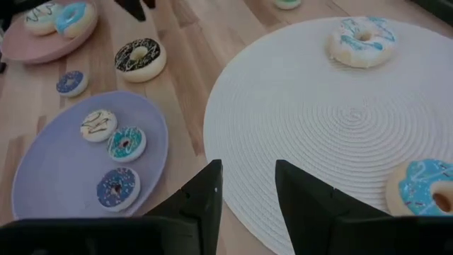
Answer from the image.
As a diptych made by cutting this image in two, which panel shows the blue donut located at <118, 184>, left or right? left
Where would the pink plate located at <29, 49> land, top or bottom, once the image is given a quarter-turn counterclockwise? bottom
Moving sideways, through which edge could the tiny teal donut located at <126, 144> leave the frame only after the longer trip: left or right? right
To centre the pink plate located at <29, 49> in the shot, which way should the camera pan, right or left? left
